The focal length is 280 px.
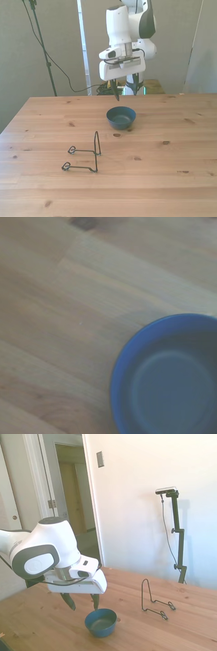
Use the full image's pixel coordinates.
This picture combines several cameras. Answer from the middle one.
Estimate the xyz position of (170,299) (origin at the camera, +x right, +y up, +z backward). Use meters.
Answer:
(0.064, 0.026, -0.288)

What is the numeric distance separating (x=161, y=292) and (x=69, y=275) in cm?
9.8

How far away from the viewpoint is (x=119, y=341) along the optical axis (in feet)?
0.905

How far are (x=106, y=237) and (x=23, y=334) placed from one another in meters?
0.136

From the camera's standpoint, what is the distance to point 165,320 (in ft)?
0.774

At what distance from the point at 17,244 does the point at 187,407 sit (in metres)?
0.241

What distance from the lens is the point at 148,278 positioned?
0.294m

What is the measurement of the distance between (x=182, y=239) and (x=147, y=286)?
0.217 feet

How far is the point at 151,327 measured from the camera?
0.777 feet

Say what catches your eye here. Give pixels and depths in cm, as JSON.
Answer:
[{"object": "bowl", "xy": [181, 375], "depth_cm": 26.6}]

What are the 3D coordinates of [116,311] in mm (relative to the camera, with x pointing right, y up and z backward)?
(9, 15, -284)

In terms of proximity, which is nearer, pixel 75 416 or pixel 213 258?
pixel 75 416

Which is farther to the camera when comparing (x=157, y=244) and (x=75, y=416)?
(x=157, y=244)

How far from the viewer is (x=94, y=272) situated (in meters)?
0.295

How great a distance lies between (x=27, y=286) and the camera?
0.951 ft

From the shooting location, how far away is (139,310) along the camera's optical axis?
0.934ft

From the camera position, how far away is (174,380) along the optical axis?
264 mm

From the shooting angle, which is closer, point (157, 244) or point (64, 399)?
point (64, 399)
